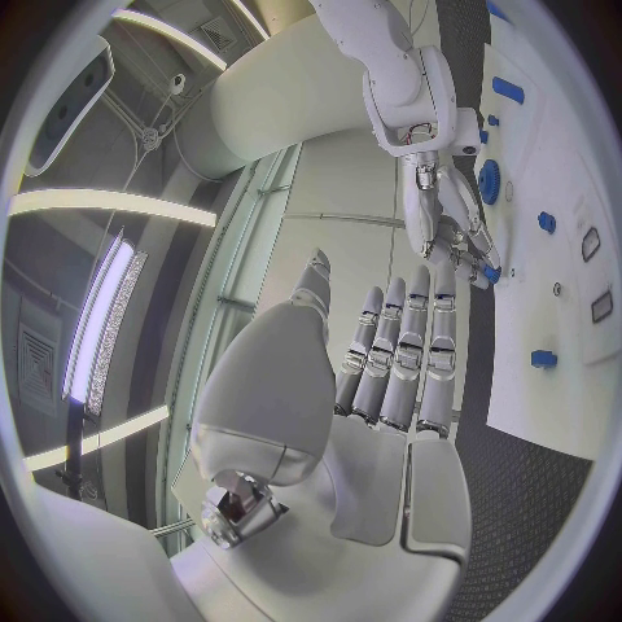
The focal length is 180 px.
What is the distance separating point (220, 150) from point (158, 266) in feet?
3.41

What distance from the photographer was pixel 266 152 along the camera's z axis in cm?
125.9

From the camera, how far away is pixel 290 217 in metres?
1.22

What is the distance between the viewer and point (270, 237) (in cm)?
170.2

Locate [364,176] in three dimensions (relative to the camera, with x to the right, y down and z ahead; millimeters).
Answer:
(358, -777, 1065)

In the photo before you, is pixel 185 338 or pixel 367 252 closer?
pixel 367 252

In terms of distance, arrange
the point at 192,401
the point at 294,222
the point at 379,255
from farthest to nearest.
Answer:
the point at 192,401
the point at 294,222
the point at 379,255

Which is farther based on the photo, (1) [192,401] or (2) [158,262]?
(1) [192,401]

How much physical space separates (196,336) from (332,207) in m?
1.62

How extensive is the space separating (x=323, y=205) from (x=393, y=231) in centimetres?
50.6

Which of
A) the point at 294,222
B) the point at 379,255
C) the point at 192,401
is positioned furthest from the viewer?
the point at 192,401

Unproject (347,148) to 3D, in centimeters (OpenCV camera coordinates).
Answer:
(27.3, -107.1, 115.8)

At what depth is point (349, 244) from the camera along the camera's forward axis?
102.8 cm

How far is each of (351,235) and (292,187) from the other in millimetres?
642

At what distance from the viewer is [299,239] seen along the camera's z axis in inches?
45.74

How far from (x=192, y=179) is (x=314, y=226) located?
1.39 meters

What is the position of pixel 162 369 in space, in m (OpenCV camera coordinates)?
(-1.463, 0.437, 1.276)

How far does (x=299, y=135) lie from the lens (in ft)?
3.67

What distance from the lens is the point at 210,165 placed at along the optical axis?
1281mm

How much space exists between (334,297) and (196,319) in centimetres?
143.3

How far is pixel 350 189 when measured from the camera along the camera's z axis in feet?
3.57

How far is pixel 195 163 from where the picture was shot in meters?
1.22

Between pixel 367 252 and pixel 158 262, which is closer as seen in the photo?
pixel 367 252
